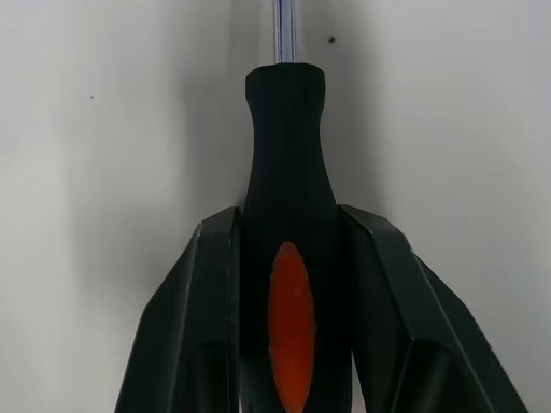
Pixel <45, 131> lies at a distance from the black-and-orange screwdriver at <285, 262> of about 7 centimeters.
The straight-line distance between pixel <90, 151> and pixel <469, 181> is 9 centimeters.
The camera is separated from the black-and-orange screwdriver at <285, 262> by 8 centimeters.
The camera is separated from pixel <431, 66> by 10 centimeters.
